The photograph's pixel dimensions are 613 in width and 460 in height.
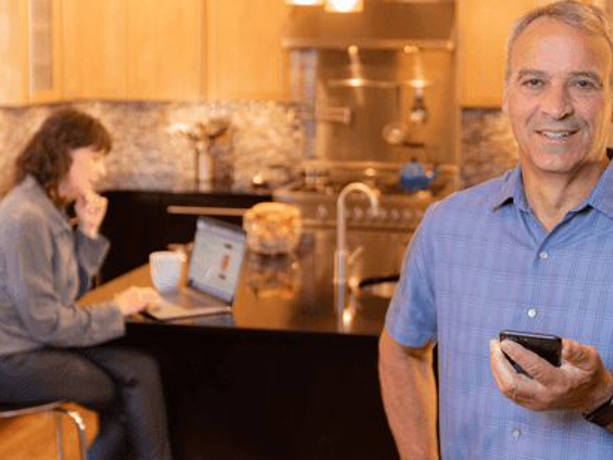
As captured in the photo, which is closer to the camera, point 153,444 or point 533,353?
point 533,353

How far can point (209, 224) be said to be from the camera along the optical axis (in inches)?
140

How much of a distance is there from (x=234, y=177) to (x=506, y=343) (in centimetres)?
570

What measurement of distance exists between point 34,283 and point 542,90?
217 cm

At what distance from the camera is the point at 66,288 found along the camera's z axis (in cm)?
352

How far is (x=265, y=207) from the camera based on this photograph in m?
4.24

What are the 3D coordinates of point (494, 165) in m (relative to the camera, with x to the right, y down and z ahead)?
(1.18, -0.40, 6.52)

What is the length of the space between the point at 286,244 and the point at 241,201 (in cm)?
213

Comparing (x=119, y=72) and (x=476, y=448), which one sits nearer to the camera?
(x=476, y=448)

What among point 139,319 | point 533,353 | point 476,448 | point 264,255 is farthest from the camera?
point 264,255

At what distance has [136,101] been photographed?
283 inches

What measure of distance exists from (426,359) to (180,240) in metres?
4.68

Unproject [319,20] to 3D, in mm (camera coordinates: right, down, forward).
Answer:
(77, -1259, 6304)

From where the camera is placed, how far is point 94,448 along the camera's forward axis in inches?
137

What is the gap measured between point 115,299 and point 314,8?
337 centimetres

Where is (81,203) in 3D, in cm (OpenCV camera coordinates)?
(-81, -10, 379)

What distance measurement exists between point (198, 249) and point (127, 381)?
517 mm

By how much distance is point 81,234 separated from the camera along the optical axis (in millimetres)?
3822

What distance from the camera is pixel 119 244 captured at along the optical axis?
6541mm

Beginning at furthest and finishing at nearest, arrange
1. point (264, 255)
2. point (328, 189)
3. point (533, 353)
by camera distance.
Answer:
point (328, 189) → point (264, 255) → point (533, 353)

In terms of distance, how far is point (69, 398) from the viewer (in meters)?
3.39

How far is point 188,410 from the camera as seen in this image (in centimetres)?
347

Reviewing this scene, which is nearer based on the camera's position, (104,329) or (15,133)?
(104,329)
